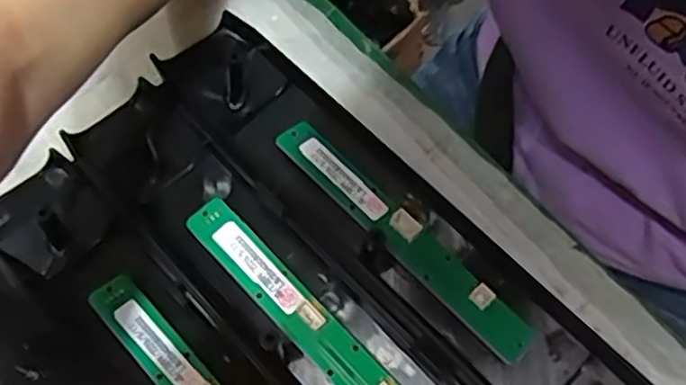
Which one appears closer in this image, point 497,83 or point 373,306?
point 373,306

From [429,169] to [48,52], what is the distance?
17.8cm

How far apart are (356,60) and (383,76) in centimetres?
1.7

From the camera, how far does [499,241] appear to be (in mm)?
306

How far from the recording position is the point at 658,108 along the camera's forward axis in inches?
11.89

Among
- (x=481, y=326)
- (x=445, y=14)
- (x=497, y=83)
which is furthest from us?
(x=445, y=14)

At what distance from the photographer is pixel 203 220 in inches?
12.07

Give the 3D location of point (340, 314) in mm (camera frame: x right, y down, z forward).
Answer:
(-1, 52, 295)

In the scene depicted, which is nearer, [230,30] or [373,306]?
[373,306]

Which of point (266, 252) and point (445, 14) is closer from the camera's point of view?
point (266, 252)

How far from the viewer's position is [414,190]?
0.303m

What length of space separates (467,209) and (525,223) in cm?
2.6

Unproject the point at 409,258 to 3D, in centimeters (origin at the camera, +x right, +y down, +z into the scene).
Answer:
(2.8, 2.8, 29.0)

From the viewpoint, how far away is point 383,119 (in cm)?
32.7

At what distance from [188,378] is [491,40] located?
365 millimetres

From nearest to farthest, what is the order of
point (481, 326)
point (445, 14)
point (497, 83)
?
point (481, 326)
point (497, 83)
point (445, 14)

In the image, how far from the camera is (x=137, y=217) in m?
0.315

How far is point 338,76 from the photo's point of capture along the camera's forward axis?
337 millimetres

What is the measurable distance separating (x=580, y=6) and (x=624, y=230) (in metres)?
0.185

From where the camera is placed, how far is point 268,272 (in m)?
0.297

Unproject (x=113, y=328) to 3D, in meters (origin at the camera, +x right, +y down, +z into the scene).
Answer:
(-0.097, 0.058, 0.294)

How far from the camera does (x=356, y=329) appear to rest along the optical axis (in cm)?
29.3

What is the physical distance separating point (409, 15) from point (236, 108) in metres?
0.710
